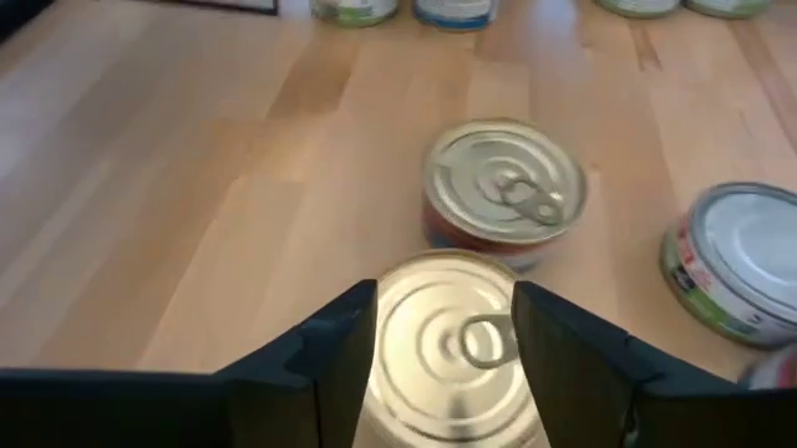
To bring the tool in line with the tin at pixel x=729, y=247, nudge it right.
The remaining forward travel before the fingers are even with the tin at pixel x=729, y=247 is 86 mm.
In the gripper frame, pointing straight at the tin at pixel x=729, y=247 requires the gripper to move down.
